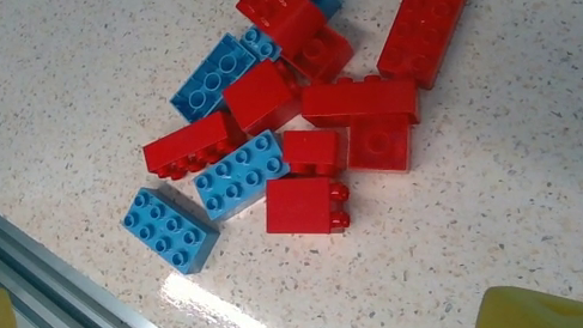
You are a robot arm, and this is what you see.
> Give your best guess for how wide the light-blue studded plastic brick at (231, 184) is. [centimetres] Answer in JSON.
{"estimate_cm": 3.3}
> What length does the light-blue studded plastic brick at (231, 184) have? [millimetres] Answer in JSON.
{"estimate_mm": 61}
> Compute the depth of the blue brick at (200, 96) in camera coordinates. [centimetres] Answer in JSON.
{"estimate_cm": 32.7}
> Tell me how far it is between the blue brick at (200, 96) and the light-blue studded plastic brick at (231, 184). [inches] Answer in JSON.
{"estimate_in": 2.7}
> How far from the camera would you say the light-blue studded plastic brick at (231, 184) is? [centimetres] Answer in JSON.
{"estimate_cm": 29.8}
